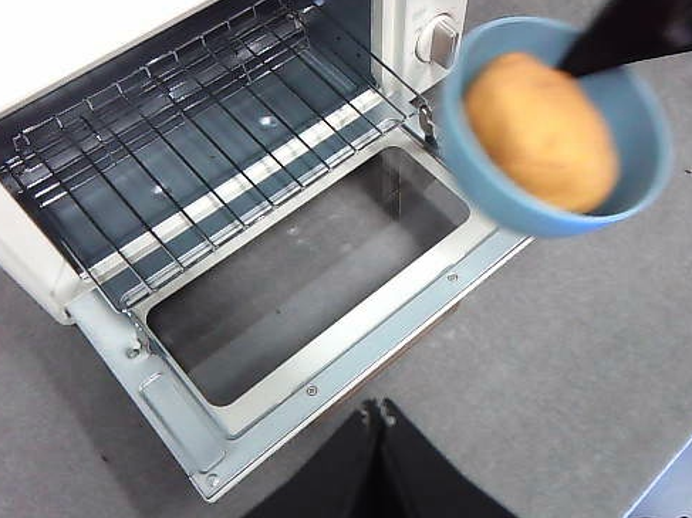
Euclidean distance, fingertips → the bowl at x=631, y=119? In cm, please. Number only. 29.8
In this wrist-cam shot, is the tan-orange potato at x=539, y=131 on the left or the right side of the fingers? right
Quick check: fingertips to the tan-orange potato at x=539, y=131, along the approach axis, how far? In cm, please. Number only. 21.8
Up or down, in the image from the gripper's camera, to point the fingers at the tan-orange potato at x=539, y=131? up
